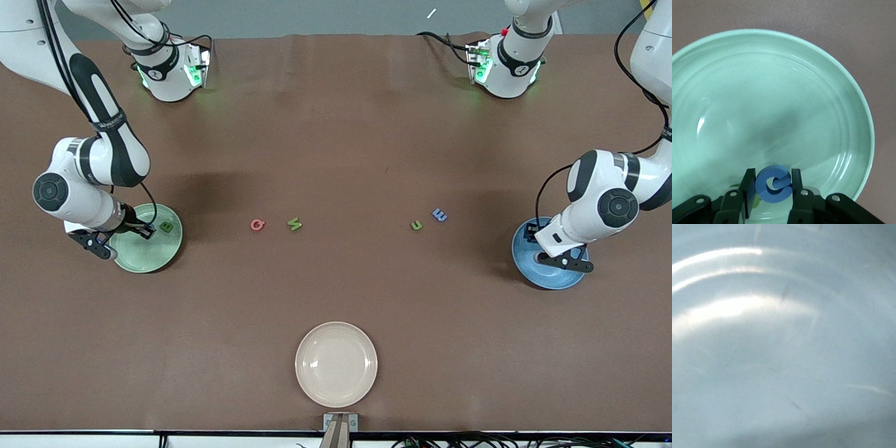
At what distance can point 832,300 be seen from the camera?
146 millimetres

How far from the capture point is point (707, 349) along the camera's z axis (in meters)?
0.160

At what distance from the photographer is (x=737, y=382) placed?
0.526 ft

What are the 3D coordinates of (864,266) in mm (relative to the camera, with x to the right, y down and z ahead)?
(28, -24, 139)

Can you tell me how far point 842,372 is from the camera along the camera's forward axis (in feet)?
0.498

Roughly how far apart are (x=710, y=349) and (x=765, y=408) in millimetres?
32

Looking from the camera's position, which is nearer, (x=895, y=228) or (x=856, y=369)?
(x=895, y=228)

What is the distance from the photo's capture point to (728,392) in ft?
0.532

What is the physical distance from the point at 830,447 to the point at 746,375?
45 millimetres

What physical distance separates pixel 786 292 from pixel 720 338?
3.2 cm

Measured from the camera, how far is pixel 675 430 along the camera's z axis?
0.170m

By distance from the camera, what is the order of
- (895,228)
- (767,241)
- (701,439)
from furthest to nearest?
(701,439) → (767,241) → (895,228)

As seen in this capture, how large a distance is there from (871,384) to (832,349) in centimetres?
2.1

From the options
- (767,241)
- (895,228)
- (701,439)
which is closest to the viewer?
(895,228)

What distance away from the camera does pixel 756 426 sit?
16.3 cm

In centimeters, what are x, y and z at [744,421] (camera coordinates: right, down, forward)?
(-1.6, 3.5, 16.4)

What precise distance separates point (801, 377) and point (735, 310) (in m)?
0.036

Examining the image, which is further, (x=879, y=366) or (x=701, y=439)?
(x=701, y=439)

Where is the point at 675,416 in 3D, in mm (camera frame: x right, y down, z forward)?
(-45, 34, 169)

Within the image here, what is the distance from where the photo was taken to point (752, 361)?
15.7cm

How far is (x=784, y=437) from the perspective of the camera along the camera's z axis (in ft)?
0.532

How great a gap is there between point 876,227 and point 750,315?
0.056 meters

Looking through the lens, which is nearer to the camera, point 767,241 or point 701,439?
point 767,241
